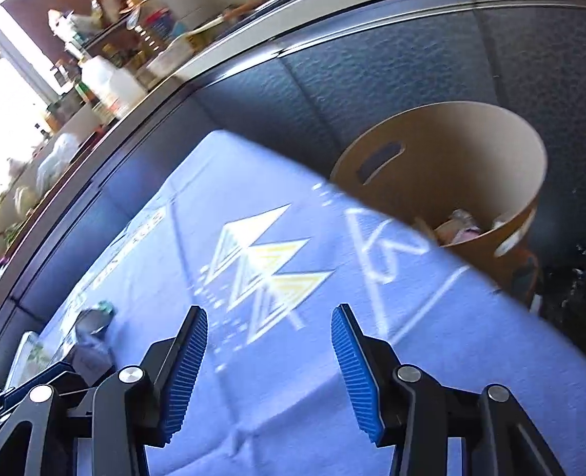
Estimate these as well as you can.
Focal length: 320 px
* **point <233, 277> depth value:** 25.0 cm
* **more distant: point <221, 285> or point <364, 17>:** point <364, 17>
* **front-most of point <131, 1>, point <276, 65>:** point <276, 65>
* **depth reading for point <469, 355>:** 12.4 cm
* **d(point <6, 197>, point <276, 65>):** 112.1 cm
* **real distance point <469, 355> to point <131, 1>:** 126.2 cm
